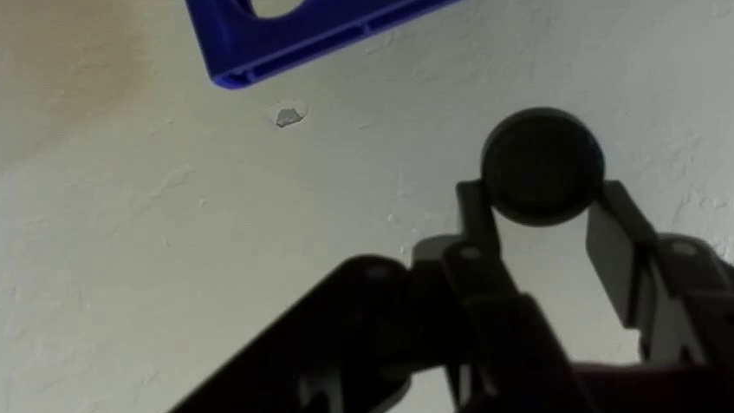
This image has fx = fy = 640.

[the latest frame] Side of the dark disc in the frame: right.
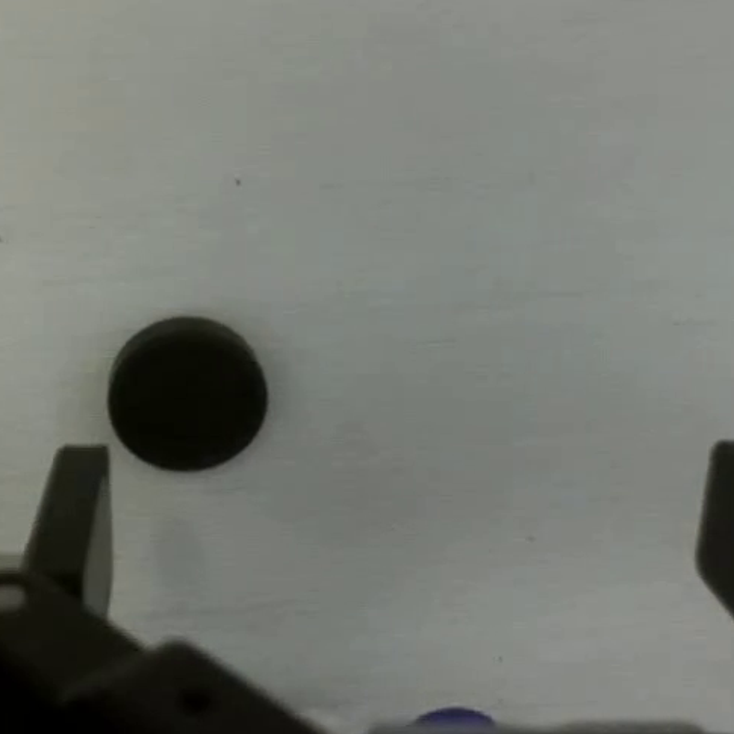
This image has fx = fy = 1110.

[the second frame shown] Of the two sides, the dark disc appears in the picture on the left.
